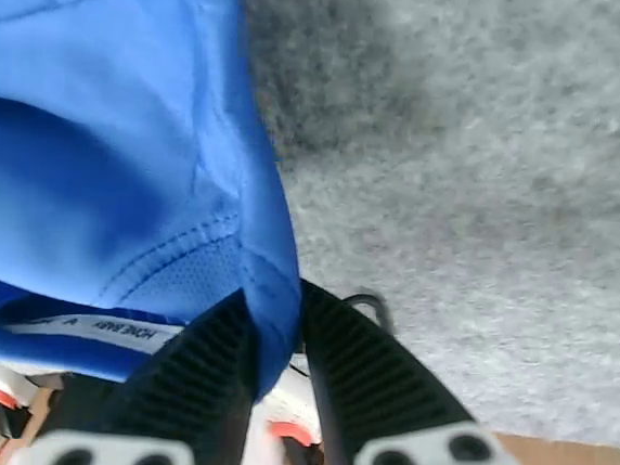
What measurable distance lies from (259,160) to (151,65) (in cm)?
4.3

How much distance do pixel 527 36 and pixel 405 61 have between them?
26mm

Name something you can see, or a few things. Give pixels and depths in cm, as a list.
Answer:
- blue shirt (107, 132): 14.3 cm

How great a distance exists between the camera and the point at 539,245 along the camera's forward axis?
14.9 cm

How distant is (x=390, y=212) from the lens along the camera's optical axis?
0.151 meters

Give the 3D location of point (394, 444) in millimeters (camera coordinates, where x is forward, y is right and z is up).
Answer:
(78, 13, -34)

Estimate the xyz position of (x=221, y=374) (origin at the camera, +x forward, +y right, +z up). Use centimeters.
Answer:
(9.8, -1.7, -2.8)

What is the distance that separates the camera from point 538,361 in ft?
0.644

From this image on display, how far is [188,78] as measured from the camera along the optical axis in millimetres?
121

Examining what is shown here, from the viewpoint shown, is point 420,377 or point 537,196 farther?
point 537,196

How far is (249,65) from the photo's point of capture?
0.123 metres

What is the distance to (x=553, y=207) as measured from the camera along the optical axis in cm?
13.8

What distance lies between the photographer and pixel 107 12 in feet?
0.382

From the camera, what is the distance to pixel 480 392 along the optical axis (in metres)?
0.225

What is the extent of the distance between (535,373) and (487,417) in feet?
0.167

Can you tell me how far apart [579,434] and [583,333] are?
0.090 meters

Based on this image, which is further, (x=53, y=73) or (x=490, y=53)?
(x=53, y=73)

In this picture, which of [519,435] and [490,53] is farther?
[519,435]
